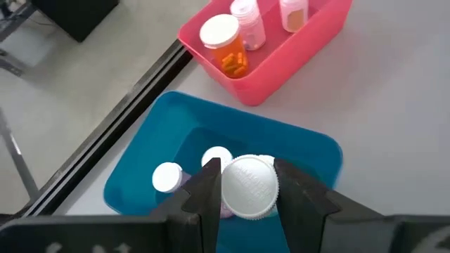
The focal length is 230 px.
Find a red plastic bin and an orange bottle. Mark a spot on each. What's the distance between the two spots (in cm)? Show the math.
Red plastic bin: pixel (290, 48), depth ≈ 22.9 cm
Orange bottle: pixel (221, 39), depth ≈ 24.5 cm
Offset across the image ≈ 7.2 cm
Depth offset = 24.5 − 22.9 = 1.6 cm
Total distance = √(offset across the image² + depth offset²) = √(7.2² + 1.6²) = 7.4 cm
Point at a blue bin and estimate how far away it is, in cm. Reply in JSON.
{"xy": [190, 125], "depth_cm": 28.4}
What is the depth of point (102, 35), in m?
1.940
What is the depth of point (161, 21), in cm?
178.3
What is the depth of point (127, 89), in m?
1.555
